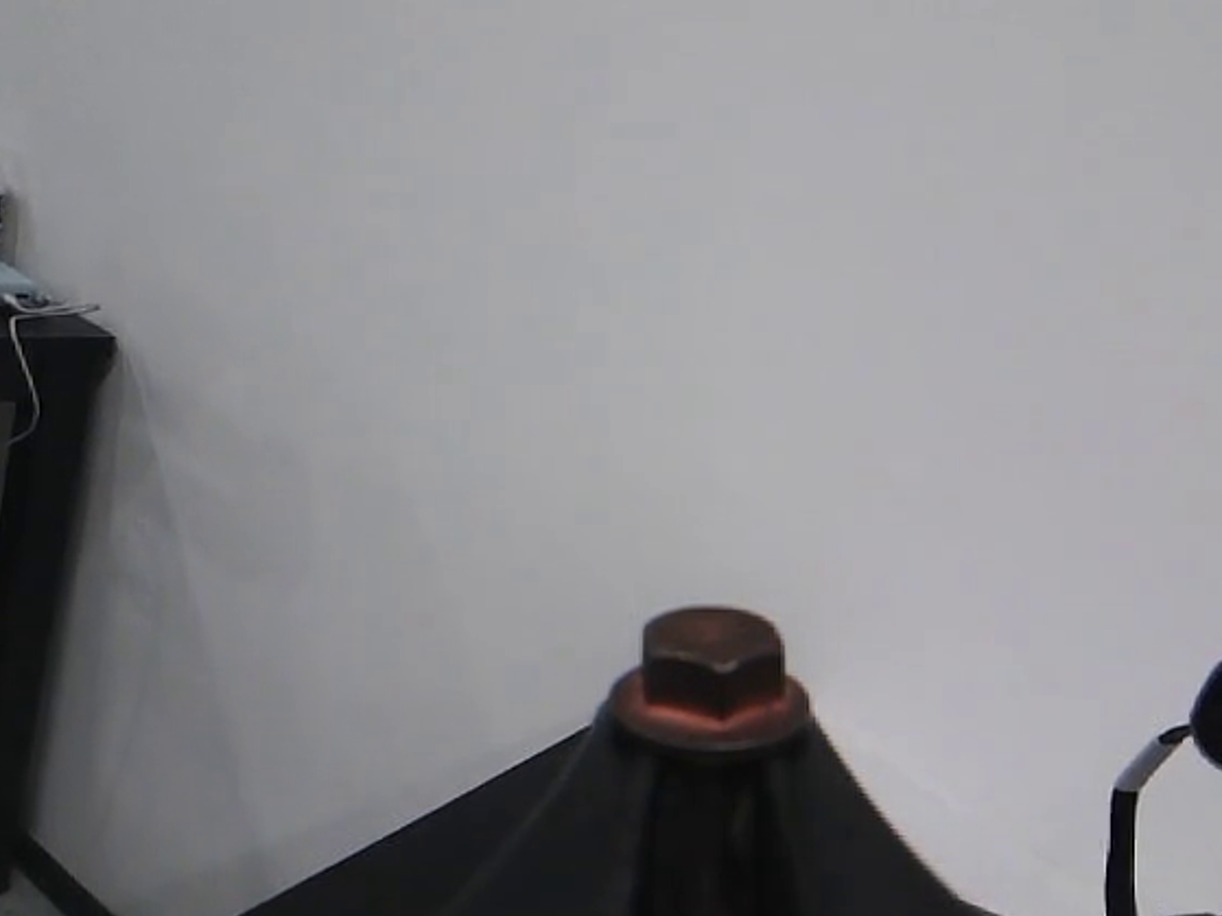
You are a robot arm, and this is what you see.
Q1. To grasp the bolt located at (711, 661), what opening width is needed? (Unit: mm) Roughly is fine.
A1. 13

